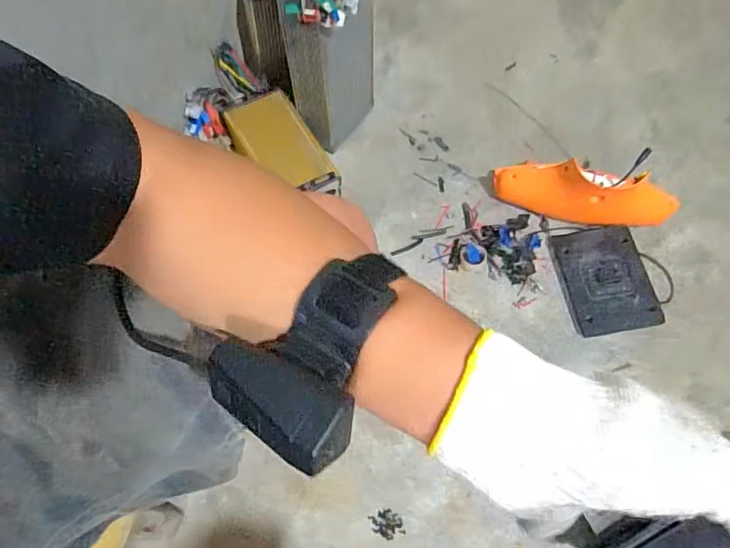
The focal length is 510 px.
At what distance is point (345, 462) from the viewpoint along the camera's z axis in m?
0.704

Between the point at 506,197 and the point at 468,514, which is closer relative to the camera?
the point at 468,514

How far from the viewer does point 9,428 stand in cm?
31.7

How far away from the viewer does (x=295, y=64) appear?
768 millimetres

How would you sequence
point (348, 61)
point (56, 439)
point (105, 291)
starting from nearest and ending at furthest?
point (105, 291) → point (56, 439) → point (348, 61)

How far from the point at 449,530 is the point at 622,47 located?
100.1 cm

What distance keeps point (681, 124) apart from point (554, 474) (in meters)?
0.997

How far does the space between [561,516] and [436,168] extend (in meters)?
0.759

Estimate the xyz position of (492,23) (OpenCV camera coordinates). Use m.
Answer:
(0.252, -0.493, 0.997)

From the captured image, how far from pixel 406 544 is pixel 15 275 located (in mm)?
593

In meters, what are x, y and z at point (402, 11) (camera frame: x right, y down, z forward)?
(0.081, -0.564, 1.084)

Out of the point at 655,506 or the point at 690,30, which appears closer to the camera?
the point at 655,506

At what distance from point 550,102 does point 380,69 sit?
1.128 feet

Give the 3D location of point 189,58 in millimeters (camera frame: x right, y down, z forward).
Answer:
(-295, -361, 849)

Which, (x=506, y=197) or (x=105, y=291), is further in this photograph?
(x=506, y=197)

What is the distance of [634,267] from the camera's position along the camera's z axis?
2.662ft

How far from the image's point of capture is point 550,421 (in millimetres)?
205

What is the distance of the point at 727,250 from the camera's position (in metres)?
0.881

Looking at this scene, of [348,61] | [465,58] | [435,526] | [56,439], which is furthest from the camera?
[465,58]

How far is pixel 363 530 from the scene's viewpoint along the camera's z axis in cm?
67.8

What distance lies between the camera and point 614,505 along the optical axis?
0.638ft

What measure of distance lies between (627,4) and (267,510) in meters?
1.227

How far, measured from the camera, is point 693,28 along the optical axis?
41.22 inches
